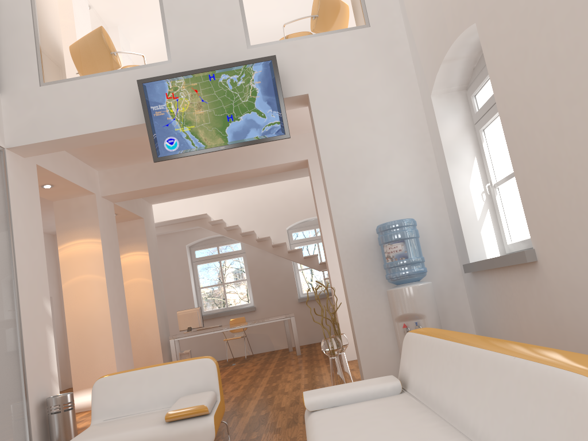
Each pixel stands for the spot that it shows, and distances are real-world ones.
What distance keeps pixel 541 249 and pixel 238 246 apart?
10.8 m

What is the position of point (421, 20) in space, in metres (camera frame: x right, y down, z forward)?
(1.19, -1.86, 4.75)

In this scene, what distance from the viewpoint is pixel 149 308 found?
9.37 metres

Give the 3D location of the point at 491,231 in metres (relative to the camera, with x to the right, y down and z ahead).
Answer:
(1.81, 0.10, 4.65)

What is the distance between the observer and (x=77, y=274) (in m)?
7.25

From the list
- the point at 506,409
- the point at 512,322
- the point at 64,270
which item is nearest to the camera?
the point at 506,409

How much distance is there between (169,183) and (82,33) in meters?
2.67

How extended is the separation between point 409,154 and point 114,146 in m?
3.97

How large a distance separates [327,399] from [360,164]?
9.41 feet

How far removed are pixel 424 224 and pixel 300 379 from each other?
8.52 feet

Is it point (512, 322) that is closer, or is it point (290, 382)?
point (512, 322)

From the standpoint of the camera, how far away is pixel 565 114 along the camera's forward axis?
2678 millimetres

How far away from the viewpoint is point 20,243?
517 cm

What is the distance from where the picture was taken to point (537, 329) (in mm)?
3484

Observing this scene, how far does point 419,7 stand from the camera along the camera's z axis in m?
4.72

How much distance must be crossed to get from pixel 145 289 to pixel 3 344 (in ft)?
15.8

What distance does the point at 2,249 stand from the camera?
4860mm

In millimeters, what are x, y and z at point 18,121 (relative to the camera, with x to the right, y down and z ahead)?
(-2847, -1022, 5254)

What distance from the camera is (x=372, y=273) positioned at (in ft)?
16.1

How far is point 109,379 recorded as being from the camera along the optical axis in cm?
371

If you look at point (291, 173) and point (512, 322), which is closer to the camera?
point (512, 322)

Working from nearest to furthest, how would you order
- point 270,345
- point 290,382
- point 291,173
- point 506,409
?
point 506,409, point 290,382, point 291,173, point 270,345

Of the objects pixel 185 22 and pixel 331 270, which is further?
pixel 331 270
